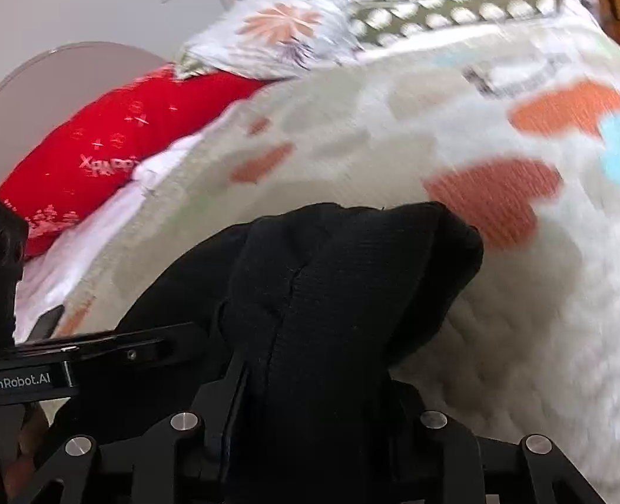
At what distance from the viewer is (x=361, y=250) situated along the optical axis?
10.5cm

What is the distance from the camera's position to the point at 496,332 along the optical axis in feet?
0.502

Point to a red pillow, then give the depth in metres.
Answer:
(108, 159), 0.784 metres

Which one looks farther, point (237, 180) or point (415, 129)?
point (237, 180)

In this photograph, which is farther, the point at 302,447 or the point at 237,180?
the point at 237,180

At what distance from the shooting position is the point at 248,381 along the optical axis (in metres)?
0.098

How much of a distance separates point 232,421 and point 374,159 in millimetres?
274

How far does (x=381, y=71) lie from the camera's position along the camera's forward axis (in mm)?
489

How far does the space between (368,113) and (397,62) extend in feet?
0.589

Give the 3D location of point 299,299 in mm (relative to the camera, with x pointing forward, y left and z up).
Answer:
(105, 3, -14)

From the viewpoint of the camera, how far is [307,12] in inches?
27.78

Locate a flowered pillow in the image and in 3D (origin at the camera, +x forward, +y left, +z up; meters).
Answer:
(279, 29), at (0.687, 0.066, 0.487)

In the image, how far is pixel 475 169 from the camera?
232 millimetres

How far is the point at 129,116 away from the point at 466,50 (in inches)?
29.47

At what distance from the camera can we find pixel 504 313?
0.157 metres

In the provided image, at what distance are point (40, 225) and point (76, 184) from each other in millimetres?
178

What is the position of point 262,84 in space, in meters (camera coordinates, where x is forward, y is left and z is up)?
(0.810, 0.113, 0.406)

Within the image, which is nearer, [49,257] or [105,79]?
[49,257]

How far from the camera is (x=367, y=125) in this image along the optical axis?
14.98 inches
